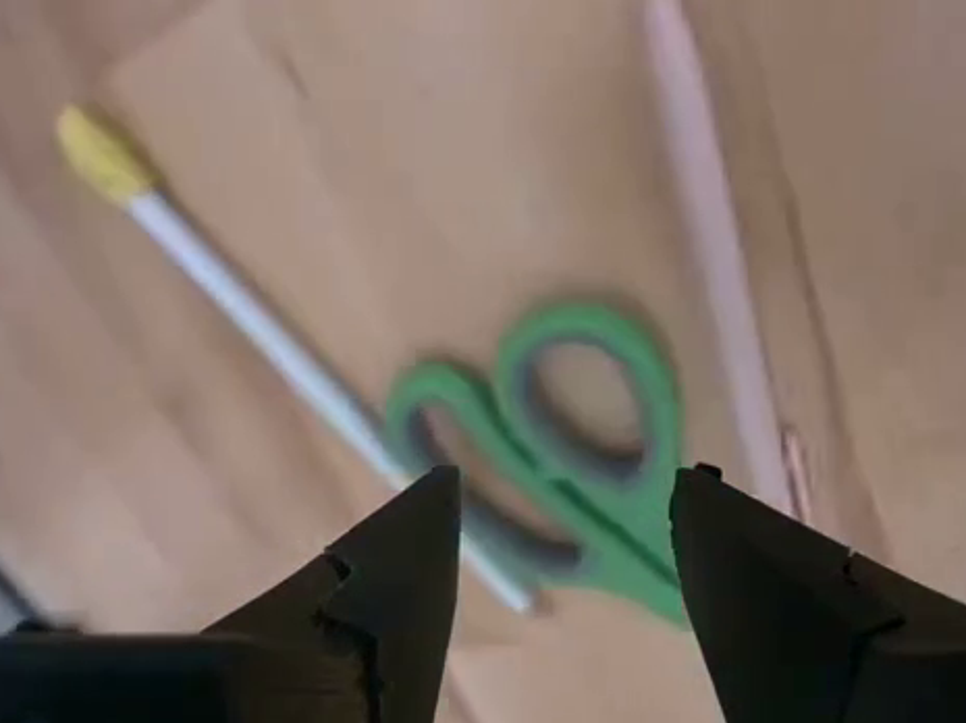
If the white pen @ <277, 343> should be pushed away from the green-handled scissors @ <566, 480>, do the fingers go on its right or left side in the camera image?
right
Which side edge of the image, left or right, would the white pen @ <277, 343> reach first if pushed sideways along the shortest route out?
left
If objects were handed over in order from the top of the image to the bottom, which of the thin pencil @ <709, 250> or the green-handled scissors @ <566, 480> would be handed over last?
the green-handled scissors
